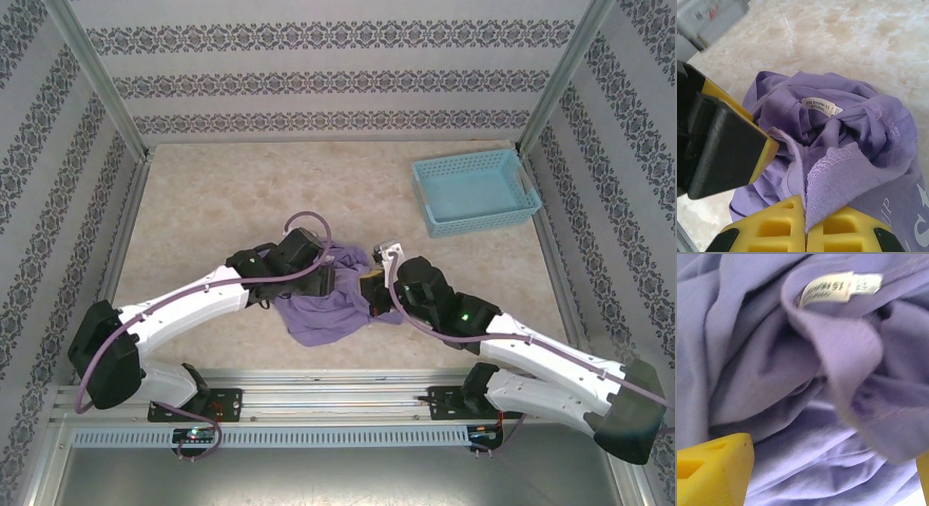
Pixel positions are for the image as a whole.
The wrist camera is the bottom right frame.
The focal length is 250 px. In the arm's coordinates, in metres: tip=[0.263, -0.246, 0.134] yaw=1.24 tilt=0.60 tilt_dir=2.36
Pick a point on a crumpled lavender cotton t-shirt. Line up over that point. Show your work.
Crumpled lavender cotton t-shirt: at (730, 329)
Where the gripper would land: (816, 428)
Gap right in the picture ≈ -0.042 m
Gap up in the picture ≈ 0.047 m
Picture right, in the arm's axes = (cos(yaw), sin(yaw)) = (cos(1.24), sin(1.24)) = (0.325, 0.946)
Picture up, in the arm's axes = (-sin(yaw), cos(yaw)) = (-0.946, 0.325)
Move = gap right × picture right + gap up × picture up = -0.042 × (0.325, 0.946) + 0.047 × (-0.946, 0.325) = (-0.058, -0.024) m
New position = tip + move = (0.263, -0.246) + (-0.058, -0.024) = (0.205, -0.270) m
Length of the move = √((-0.058)² + (-0.024)²) = 0.063 m
Lined up already (within 0.02 m)? 0.063 ≥ 0.02, so no
